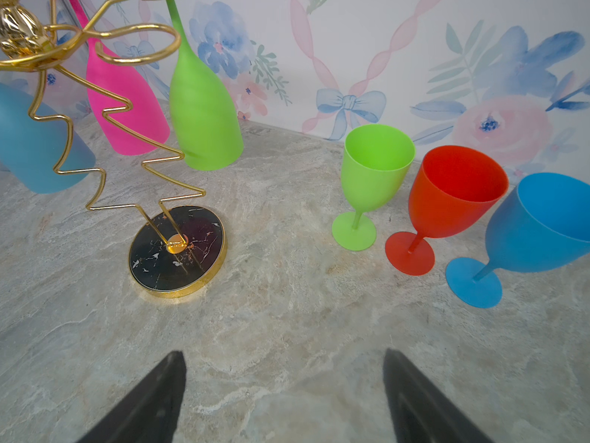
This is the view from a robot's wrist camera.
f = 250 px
Between the point at (528, 23) and the point at (566, 123), the object deeper in the scene is the point at (566, 123).
The depth of the point at (521, 101) is 16.7 inches.
Checking the point at (121, 72) against the point at (556, 157), the one with less depth is the point at (121, 72).
The range from the camera to the point at (381, 26) is 16.6 inches.
From the lens, the point at (161, 190) is about 19.4 inches away.
The 3D distance between the point at (556, 157) and the point at (121, 72) comes to 27.2 inches.
The point at (521, 101) and the point at (566, 123) are 3.0 inches apart.
